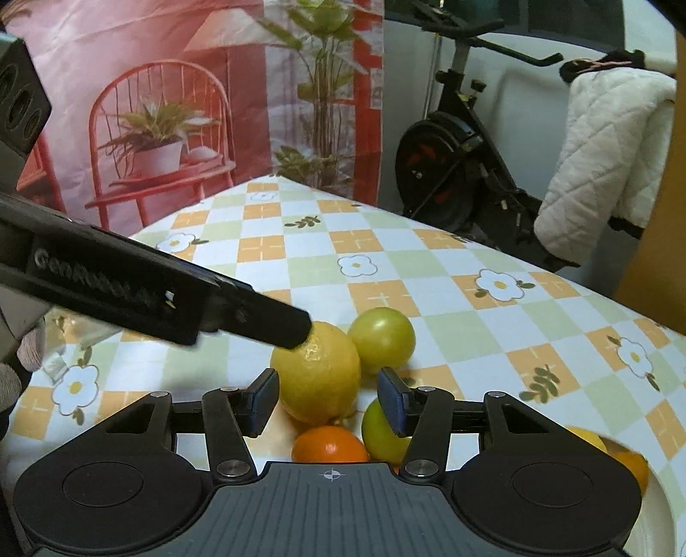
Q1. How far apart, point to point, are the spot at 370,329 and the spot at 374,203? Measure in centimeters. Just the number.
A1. 101.5

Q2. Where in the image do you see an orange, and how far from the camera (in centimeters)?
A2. 330,444, 15.1 cm

